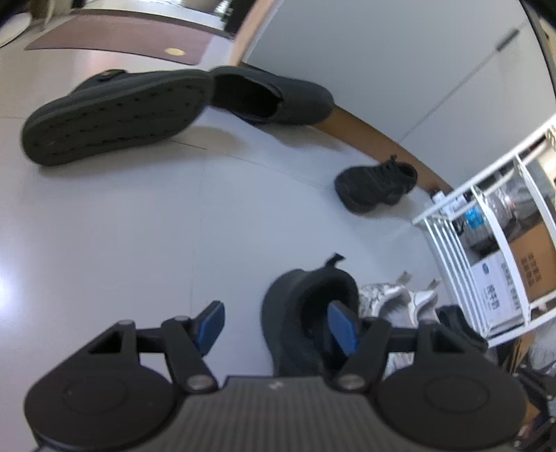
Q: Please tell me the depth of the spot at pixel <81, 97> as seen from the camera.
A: 20.3 centimeters
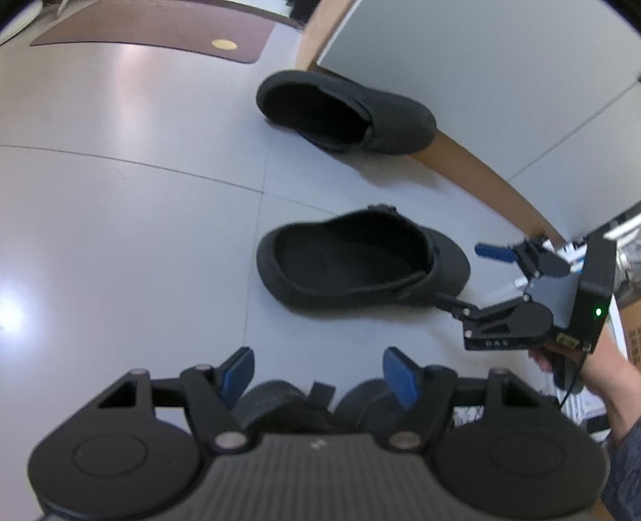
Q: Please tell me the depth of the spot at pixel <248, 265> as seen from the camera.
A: 29.2 centimeters
